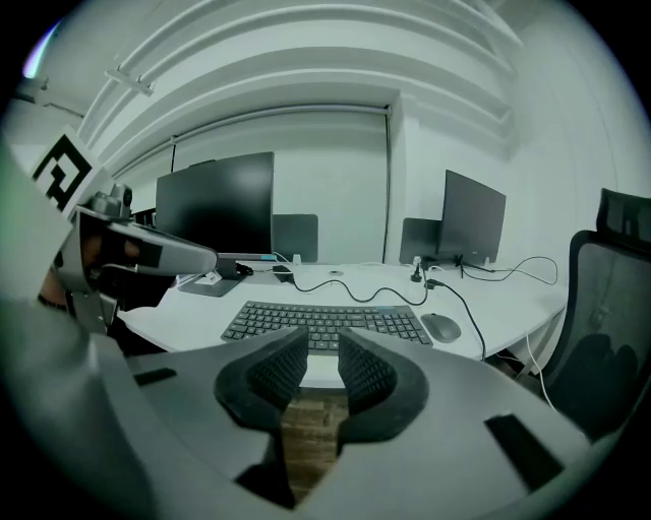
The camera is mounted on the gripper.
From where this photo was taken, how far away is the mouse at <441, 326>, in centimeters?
Approximately 26.8 cm
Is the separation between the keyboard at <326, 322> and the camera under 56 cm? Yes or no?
Yes
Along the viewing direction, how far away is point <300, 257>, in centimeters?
Approximately 75.0 cm
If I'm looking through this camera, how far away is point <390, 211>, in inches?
Approximately 36.6 in
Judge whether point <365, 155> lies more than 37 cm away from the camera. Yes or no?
Yes
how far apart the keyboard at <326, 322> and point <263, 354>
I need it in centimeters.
Approximately 26.5 cm
